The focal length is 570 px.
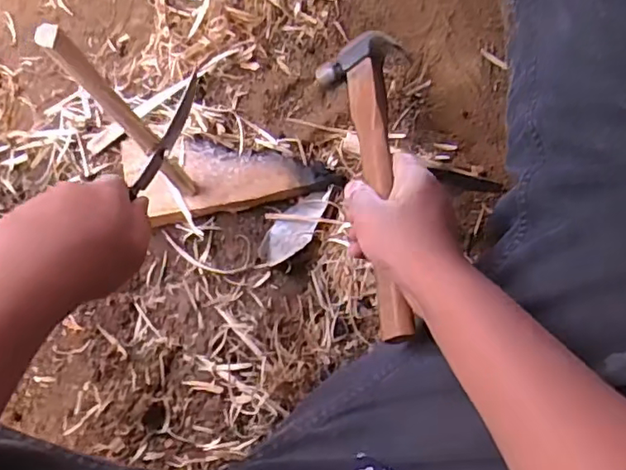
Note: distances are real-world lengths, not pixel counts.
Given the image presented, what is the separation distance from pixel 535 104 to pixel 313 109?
227 millimetres

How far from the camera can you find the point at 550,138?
0.439 metres

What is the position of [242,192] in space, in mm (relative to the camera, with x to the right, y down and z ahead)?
(-69, -42, 570)

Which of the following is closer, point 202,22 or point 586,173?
point 586,173

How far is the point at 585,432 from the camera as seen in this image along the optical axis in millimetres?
276

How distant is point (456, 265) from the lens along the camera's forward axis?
1.181 ft

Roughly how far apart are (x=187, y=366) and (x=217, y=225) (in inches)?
5.47

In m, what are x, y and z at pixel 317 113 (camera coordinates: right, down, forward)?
(0.005, -0.125, 0.595)

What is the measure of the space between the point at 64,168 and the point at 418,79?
38.3cm

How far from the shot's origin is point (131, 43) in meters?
0.635

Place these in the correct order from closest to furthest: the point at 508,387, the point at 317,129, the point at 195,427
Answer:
1. the point at 508,387
2. the point at 195,427
3. the point at 317,129

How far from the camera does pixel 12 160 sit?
650 millimetres

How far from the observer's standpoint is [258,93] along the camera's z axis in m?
0.602

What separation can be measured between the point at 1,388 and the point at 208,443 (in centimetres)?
25.6

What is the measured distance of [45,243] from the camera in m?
0.355

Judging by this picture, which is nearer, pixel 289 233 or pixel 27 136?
pixel 289 233

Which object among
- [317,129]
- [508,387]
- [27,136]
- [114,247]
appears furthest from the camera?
[27,136]

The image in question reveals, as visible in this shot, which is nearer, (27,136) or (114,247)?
(114,247)

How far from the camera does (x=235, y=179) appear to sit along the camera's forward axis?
571mm

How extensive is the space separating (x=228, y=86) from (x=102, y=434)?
1.178 ft

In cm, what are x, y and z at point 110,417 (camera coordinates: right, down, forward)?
(-18.4, 16.6, 53.6)

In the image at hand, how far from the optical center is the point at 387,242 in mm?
391

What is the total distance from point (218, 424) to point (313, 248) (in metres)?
0.183
